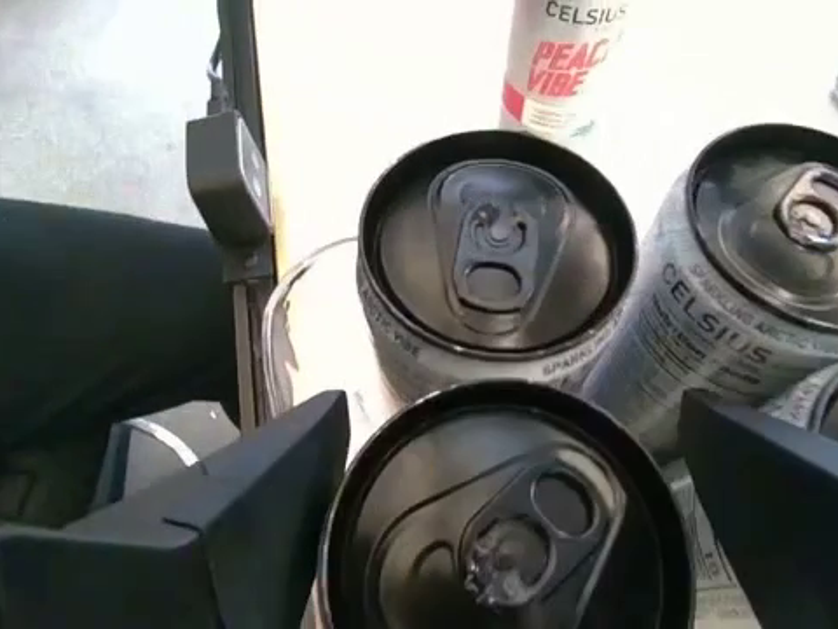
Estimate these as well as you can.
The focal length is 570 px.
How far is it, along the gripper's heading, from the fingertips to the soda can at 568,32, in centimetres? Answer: 18.5
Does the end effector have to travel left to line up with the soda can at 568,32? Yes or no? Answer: No.
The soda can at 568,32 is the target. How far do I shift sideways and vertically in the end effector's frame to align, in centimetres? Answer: right: 3.4, then up: 8.6
